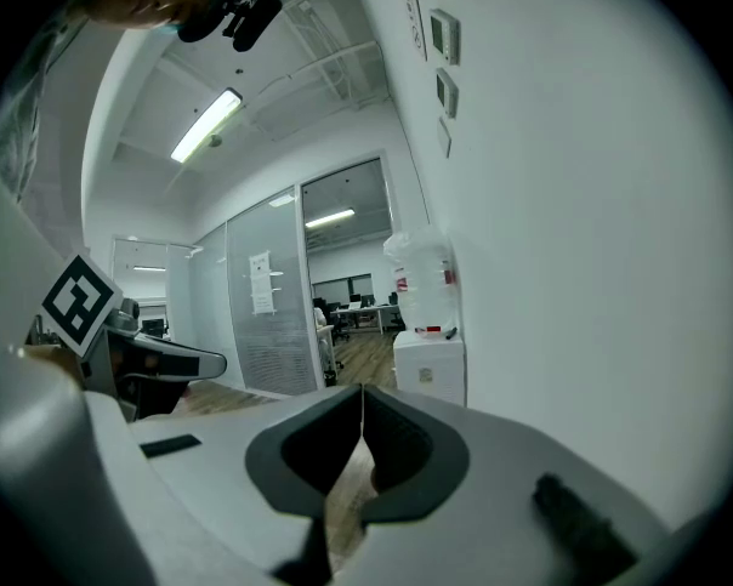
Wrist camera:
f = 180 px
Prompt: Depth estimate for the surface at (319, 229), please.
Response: It's about 4.24 m away.

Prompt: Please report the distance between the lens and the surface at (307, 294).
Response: I'd estimate 1.71 m.

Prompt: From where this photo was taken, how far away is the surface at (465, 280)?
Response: It's about 0.57 m away.

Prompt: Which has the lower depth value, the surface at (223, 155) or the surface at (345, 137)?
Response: Pretty sure it's the surface at (345, 137).

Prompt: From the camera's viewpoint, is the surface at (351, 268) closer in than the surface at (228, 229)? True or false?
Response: false

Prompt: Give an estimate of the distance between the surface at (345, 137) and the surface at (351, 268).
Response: I'd say 3.15 m.

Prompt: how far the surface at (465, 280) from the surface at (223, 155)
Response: It comes to 3.71 m.

